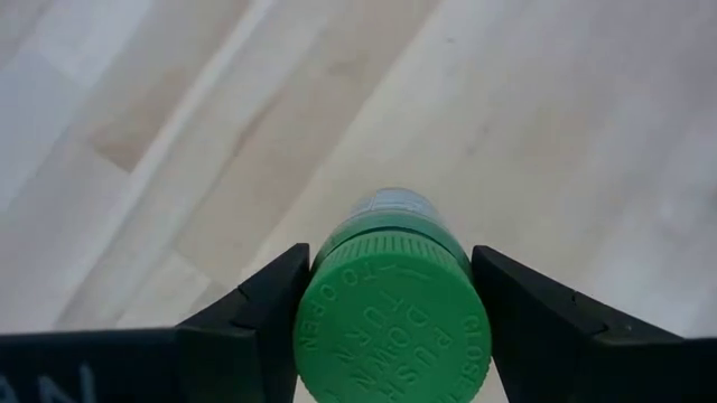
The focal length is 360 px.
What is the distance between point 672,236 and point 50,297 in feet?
1.36

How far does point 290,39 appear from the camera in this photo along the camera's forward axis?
230 mm

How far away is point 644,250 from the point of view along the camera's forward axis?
0.25 m

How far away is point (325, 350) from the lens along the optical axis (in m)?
0.08

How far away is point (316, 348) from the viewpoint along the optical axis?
8.0 cm

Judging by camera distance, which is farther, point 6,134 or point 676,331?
point 676,331

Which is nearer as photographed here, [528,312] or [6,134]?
[528,312]

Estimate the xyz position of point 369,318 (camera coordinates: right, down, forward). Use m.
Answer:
(0.002, 0.025, 0.078)

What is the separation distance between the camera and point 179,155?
0.23 metres

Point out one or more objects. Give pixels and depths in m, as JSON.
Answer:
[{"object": "green bottle", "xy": [391, 314], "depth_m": 0.078}]

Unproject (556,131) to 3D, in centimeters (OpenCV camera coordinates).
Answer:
(13.2, -5.0, 24.5)

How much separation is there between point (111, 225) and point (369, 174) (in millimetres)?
164

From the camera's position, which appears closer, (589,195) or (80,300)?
(80,300)

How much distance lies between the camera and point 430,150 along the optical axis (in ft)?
0.78

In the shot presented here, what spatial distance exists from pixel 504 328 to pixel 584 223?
0.20m

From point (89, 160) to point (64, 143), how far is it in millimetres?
18

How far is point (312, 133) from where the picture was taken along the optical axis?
0.23 meters

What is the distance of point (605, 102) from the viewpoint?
0.25m
